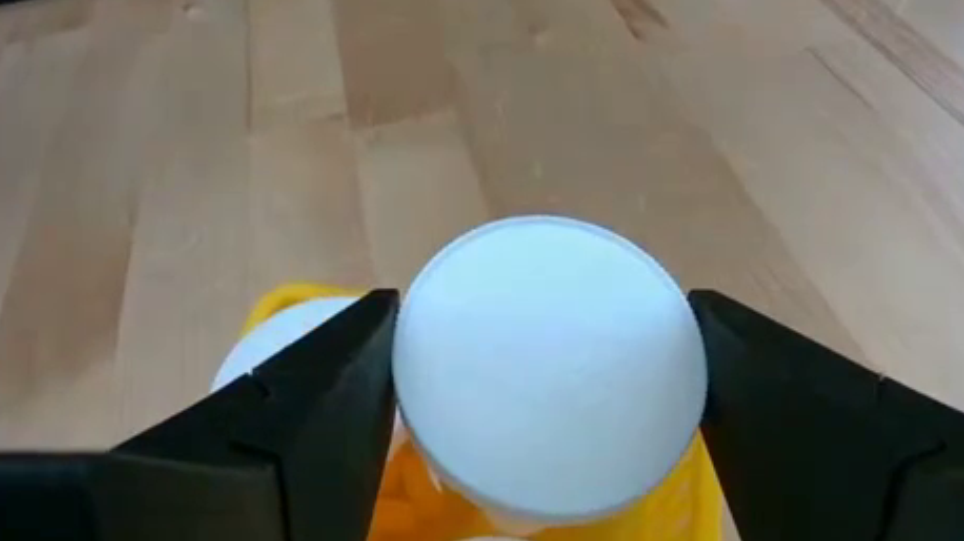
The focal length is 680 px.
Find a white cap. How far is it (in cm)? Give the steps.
Location: (550, 361)
Edges: (550, 217), (550, 523)
Span in pixels = 523 − 217 = 306 px
Physical span ≈ 4.1 cm
Depth = focal length × physical span / span in pixels = 680 × 4.1 / 306 = 9.1 cm
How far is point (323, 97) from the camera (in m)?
0.317
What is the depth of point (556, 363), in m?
0.086
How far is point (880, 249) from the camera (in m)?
0.227
